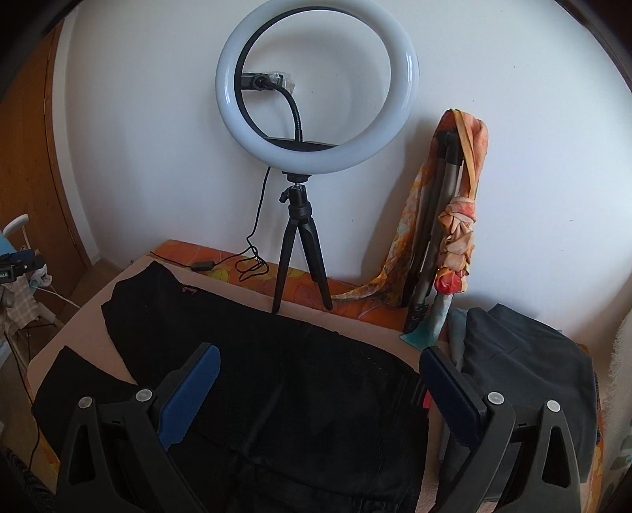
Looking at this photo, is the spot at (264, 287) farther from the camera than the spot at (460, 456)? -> Yes.
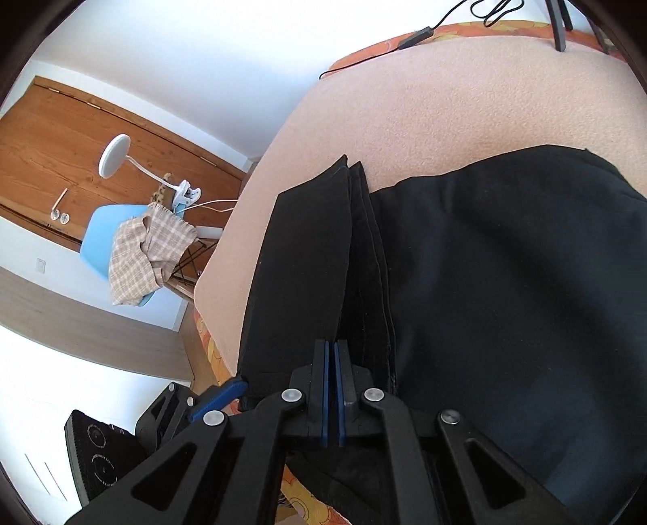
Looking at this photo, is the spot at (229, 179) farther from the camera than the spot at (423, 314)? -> Yes.
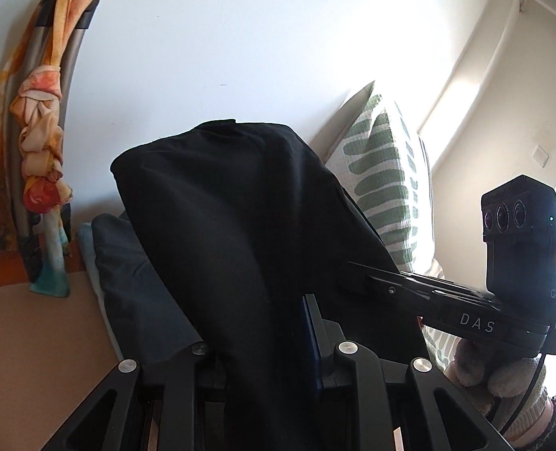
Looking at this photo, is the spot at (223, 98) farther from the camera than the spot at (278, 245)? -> Yes.
